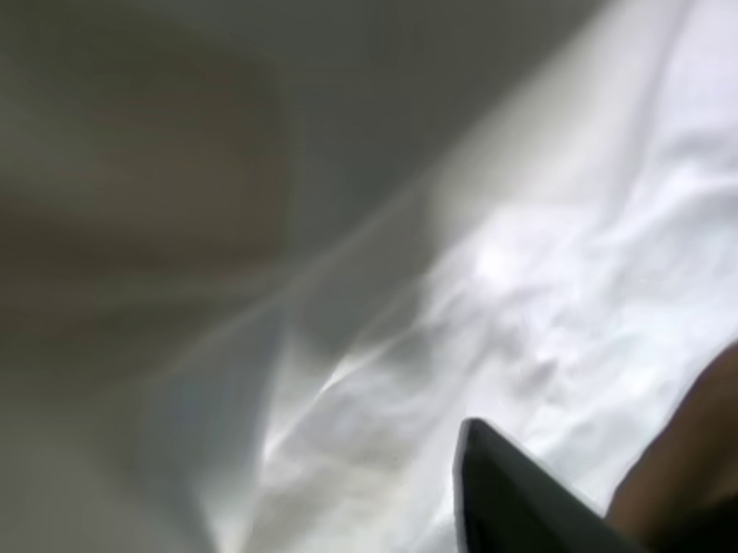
I need to move sideways to line up with the cloth near x=215, y=409, and the move is 1.6 cm to the left.
The vertical component of the cloth near x=215, y=409's offset from the gripper axis, in the wrist image, is 0.4 cm up.
